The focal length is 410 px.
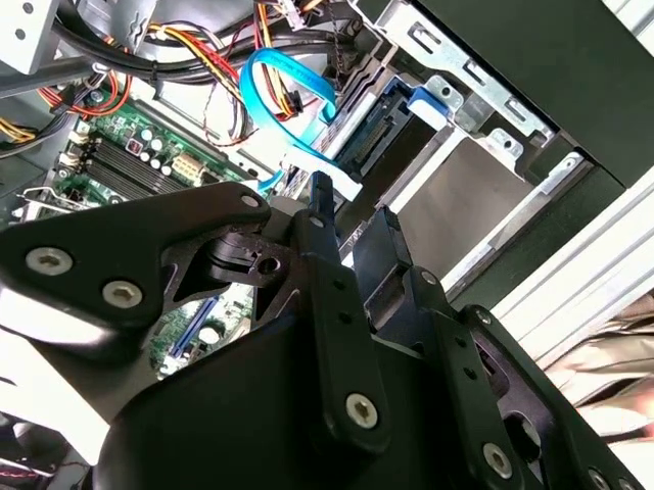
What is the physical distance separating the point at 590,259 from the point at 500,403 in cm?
34.4

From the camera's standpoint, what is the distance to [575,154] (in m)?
0.162

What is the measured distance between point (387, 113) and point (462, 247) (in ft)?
0.265

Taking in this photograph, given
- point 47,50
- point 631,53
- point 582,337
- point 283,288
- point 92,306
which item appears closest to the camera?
point 92,306

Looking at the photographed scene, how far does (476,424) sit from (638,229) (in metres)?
0.393

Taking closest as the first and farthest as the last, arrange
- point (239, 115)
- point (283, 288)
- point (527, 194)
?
point (283, 288) < point (527, 194) < point (239, 115)

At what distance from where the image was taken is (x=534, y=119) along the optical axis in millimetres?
154

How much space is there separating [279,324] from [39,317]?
0.136 ft

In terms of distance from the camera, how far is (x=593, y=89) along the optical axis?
5.67 inches

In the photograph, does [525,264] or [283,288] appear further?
[525,264]

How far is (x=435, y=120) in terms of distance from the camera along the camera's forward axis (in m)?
0.160

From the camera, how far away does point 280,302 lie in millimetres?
105

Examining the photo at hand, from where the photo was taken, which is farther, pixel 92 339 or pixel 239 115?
pixel 239 115

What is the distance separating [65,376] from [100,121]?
0.295 metres

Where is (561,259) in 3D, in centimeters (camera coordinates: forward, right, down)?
(38.3, 22.5, 1.6)

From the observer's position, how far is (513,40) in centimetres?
13.6

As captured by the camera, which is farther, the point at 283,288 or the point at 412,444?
the point at 283,288

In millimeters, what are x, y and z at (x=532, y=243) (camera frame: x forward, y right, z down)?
(174, 90, 0)

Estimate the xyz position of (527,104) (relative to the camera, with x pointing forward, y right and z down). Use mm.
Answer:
(151, 76, -52)

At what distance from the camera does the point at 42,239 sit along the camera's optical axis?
0.068 metres

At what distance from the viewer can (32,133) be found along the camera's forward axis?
280 mm

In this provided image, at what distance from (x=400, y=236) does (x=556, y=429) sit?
0.072 m

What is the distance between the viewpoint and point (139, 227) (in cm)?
8.1
